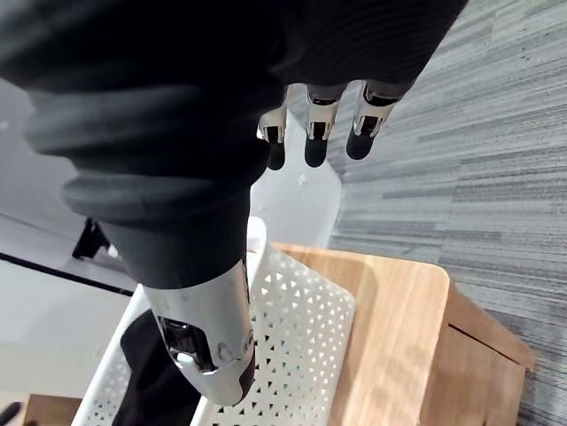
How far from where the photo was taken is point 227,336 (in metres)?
0.085

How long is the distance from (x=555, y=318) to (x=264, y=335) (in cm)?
59.2

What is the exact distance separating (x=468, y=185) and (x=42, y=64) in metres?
0.830

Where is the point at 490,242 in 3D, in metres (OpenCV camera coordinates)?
(0.484, 0.045, 0.601)

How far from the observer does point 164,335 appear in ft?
0.270

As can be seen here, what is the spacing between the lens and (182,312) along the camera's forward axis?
7.4cm

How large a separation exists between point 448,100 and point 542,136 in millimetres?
286

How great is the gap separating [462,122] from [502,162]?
0.582ft

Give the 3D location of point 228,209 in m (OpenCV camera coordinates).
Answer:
(-0.011, -0.003, 0.063)

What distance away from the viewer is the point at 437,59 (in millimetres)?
915

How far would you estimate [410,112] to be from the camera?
89.8 centimetres

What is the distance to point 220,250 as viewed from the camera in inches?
2.65

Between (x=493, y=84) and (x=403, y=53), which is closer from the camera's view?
(x=403, y=53)

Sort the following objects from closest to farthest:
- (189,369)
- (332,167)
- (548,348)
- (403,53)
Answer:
(403,53)
(189,369)
(548,348)
(332,167)

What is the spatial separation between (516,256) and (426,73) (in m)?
0.693

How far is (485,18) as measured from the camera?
84.0cm

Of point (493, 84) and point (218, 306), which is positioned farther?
point (493, 84)

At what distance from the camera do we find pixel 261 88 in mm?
51

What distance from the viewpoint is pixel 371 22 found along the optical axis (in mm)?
50

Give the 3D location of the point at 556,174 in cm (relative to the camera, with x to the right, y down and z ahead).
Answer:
(60.0, -10.3, 55.8)

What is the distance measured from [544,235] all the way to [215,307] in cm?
73.5

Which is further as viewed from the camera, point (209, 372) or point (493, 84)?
point (493, 84)

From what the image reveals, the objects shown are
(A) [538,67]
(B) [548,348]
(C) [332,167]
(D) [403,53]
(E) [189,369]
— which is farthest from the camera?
(C) [332,167]
